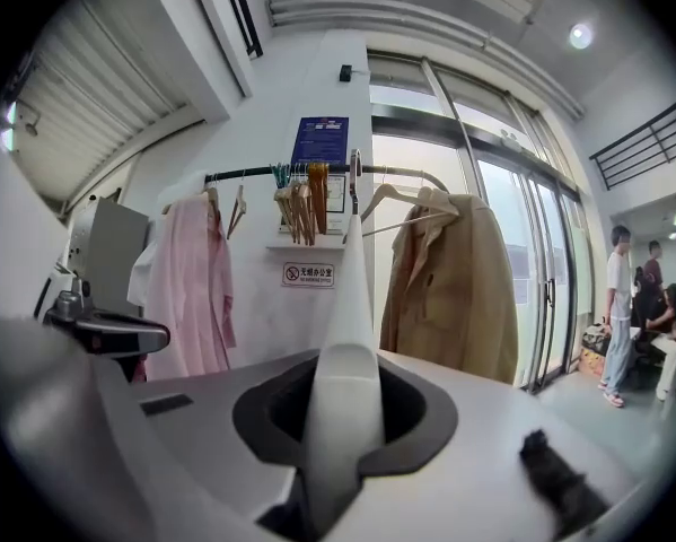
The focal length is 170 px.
the spot at 424,127 or the spot at 202,288 farther away	spot at 424,127
the spot at 235,175 or the spot at 288,364 farther away	spot at 235,175
the spot at 471,164 or the spot at 248,306 farther away	spot at 471,164
the spot at 271,305 depth value (centimetres)	80.1
